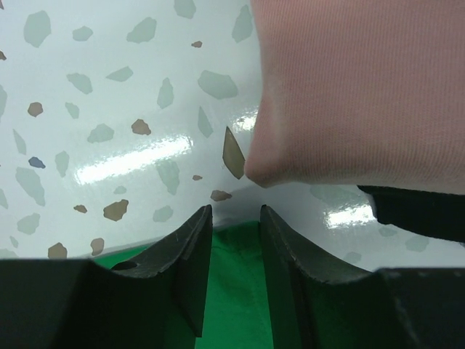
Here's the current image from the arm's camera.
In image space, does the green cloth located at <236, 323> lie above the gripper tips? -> No.
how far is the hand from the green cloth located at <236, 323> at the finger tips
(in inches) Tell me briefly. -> About 2.9 inches from the green cloth located at <236, 323>.
